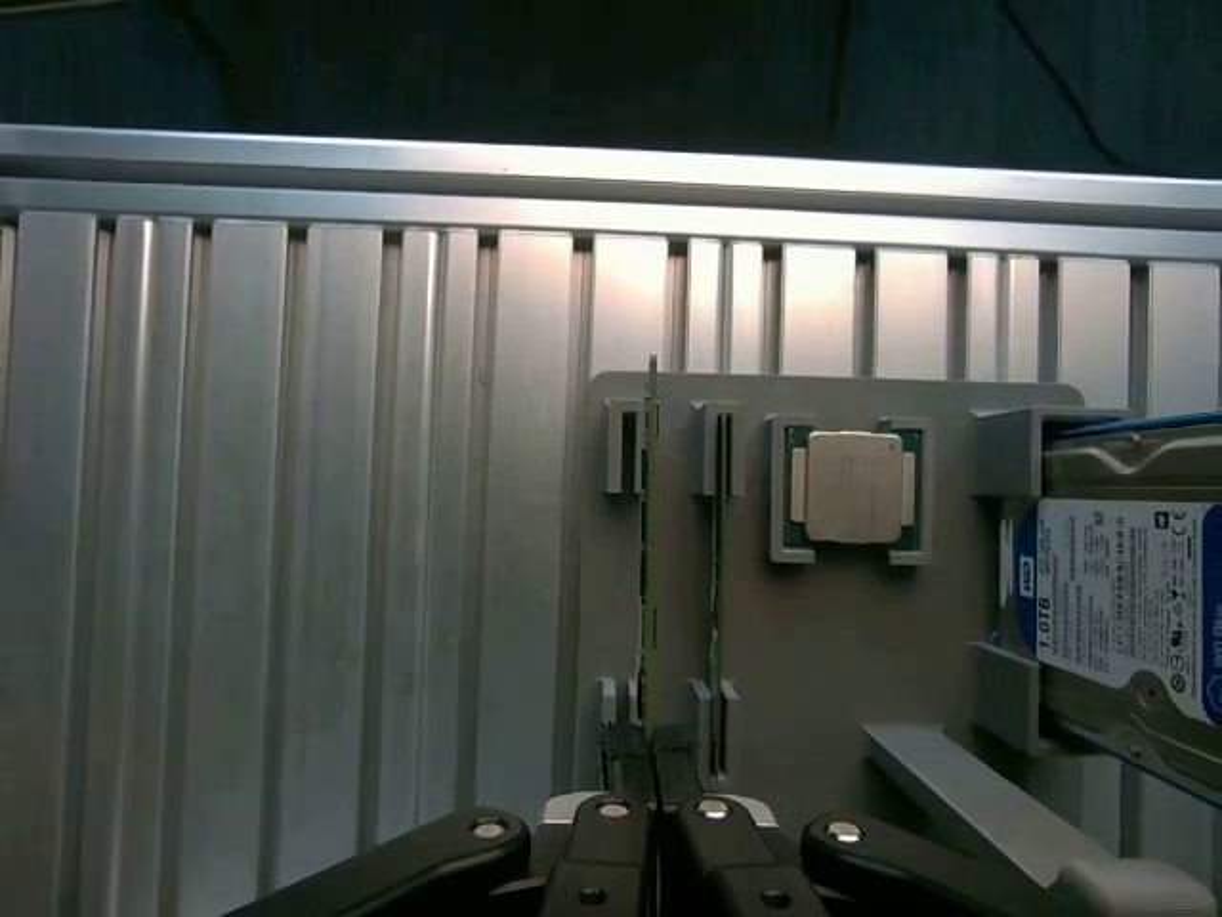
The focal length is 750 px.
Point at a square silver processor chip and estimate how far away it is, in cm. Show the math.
Pixel: (854, 469)
Endpoints: (855, 432), (855, 543)
Apparent size = 543 - 432 = 111 px
True size ≈ 4.3 cm
Distance = focal length * true size / apparent size = 750 * 4.3 / 111 = 29.1 cm
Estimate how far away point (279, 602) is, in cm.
30.6
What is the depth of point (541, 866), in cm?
10.0
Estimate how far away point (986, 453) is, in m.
0.300
